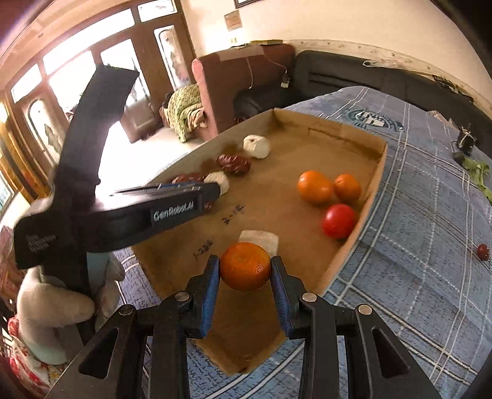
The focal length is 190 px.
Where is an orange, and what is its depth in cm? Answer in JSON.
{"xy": [245, 262], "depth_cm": 10.6}
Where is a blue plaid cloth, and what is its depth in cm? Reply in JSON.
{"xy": [388, 265], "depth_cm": 12.9}
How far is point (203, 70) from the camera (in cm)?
103.3
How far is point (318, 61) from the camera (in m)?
1.038
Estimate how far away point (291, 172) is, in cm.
22.0
